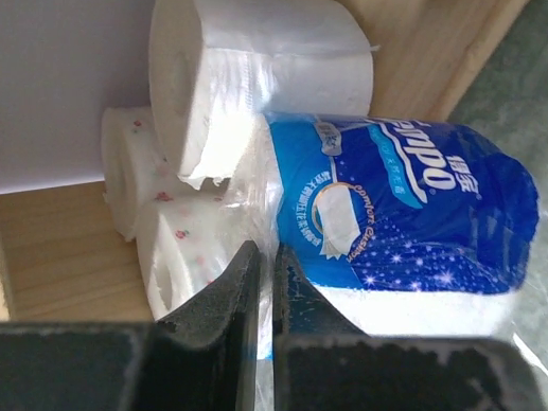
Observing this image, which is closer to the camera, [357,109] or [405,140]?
[405,140]

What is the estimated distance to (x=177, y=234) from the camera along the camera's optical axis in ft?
0.818

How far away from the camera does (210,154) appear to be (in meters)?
0.227

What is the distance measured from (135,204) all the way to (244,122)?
0.129m

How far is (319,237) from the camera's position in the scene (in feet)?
0.435

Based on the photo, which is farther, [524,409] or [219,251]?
[219,251]

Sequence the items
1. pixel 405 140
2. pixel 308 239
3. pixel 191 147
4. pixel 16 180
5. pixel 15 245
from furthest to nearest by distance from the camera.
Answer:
pixel 16 180 > pixel 15 245 > pixel 191 147 > pixel 405 140 > pixel 308 239

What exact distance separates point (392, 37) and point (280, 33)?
0.064 meters

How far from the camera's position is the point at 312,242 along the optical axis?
0.132m

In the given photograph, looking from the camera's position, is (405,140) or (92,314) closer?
(405,140)

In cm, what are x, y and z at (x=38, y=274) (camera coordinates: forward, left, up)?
(32.2, 17.9, -5.3)

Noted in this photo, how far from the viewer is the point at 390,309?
0.136 m

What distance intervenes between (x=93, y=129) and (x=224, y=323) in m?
0.337

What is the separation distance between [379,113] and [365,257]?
0.464 feet

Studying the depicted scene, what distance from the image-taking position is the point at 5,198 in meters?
0.361

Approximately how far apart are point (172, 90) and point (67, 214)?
7.12 inches

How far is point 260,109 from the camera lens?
220mm

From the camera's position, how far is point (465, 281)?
134 millimetres

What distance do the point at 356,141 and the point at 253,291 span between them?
3.03 inches

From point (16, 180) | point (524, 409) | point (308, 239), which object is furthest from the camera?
point (16, 180)

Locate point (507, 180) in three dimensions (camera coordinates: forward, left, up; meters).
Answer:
(0.152, -0.088, 0.009)

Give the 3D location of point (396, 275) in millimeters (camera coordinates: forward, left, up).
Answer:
(130, -39, -22)

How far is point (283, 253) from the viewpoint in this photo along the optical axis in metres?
0.125
